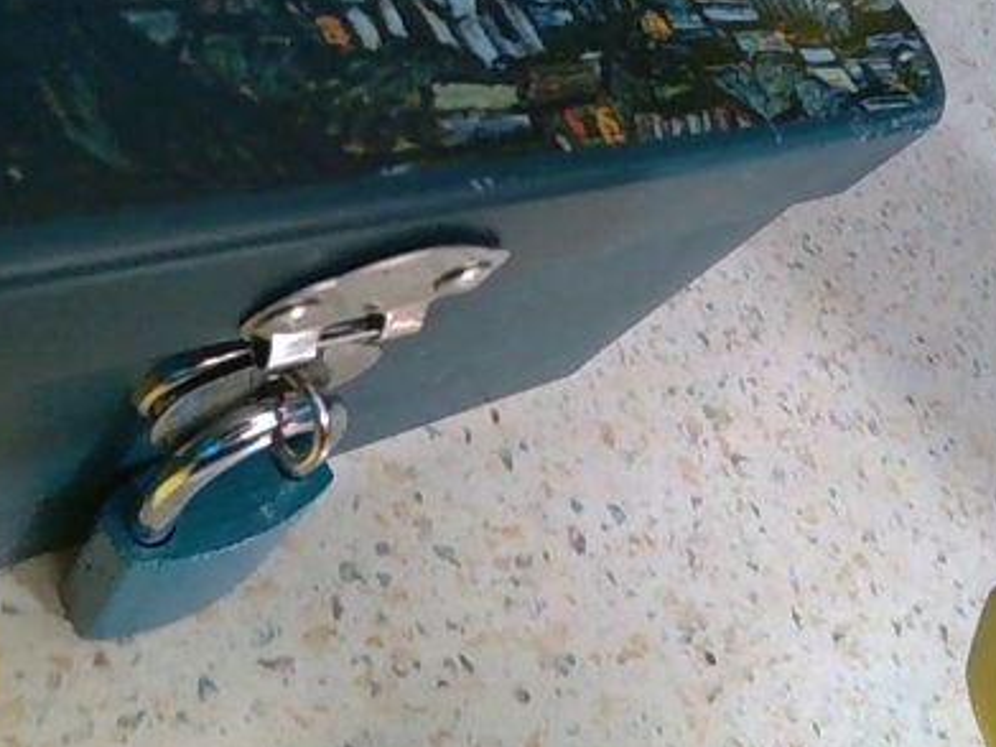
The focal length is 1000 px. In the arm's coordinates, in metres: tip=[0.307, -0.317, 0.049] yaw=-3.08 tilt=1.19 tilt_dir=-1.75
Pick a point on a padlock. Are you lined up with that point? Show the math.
Padlock: at (189, 526)
Where the gripper would land if lowered straight down: (319, 714)
Gap right in the image: about -0.027 m
Gap up in the image: about 0.008 m
Image right, in the arm's axes = (cos(yaw), sin(yaw)) = (cos(-3.08), sin(-3.08)) = (-0.998, -0.062)
Image up, in the arm's axes = (-sin(yaw), cos(yaw)) = (0.062, -0.998)
Move = gap right * image right + gap up * image up = -0.027 * (-0.998, -0.062) + 0.008 * (0.062, -0.998) = (0.027, -0.006) m
Target = tip + move = (0.307, -0.317) + (0.027, -0.006) = (0.334, -0.323) m
Distance to move = sqrt(0.027^2 + (-0.006)^2) = 0.028 m
Lined up (within 0.02 m)? 0.028 >= 0.02, so no
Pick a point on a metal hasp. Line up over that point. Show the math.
Metal hasp: at (380, 299)
Where the gripper would land if lowered straight down: (319, 714)
Gap right in the image: about -0.023 m (measured in the arm's xy plane; from this camera angle, the point appears right of the landing spot)
Gap up in the image: about 0.014 m
Image right, in the arm's axes = (cos(yaw), sin(yaw)) = (cos(-3.08), sin(-3.08)) = (-0.998, -0.062)
Image up, in the arm's axes = (-sin(yaw), cos(yaw)) = (0.062, -0.998)
Move = gap right * image right + gap up * image up = -0.023 * (-0.998, -0.062) + 0.014 * (0.062, -0.998) = (0.024, -0.013) m
Target = tip + move = (0.307, -0.317) + (0.024, -0.013) = (0.331, -0.330) m
Distance to move = sqrt(0.024^2 + (-0.013)^2) = 0.027 m
Lined up to begin with (within 0.02 m)? 0.027 >= 0.02, so no
